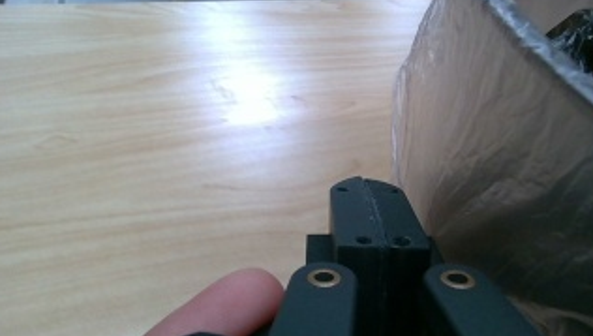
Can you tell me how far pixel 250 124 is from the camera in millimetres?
284

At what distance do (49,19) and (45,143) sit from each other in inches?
6.32

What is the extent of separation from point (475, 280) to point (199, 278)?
0.505 ft

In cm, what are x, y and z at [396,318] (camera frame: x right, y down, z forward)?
(2.0, 3.0, 7.9)

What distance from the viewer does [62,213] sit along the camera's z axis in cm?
21.9

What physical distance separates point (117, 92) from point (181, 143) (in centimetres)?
7.1

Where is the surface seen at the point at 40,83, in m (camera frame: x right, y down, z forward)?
(-0.175, -0.058, 0.296)

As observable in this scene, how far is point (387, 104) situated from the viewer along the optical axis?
12.57 inches

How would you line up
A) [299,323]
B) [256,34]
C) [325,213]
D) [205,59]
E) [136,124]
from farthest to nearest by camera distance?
[256,34] → [205,59] → [136,124] → [325,213] → [299,323]

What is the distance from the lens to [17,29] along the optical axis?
0.343 metres

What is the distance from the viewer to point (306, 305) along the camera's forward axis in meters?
0.064

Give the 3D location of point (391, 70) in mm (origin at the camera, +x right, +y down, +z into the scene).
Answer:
(83, -85, 355)

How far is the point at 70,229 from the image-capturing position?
8.34 inches

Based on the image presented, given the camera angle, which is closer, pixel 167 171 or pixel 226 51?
pixel 167 171

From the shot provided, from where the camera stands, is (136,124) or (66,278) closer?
(66,278)

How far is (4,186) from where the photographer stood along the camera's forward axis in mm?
229

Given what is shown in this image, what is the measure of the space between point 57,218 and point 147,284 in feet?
0.209

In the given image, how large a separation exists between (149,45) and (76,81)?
0.068 metres

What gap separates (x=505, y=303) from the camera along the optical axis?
0.062 metres

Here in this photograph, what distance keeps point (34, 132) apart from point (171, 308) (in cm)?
15.2

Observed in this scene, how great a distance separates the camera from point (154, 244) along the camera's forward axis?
20.9 centimetres

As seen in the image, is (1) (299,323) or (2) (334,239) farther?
(2) (334,239)

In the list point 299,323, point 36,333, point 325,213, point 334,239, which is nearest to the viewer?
point 299,323
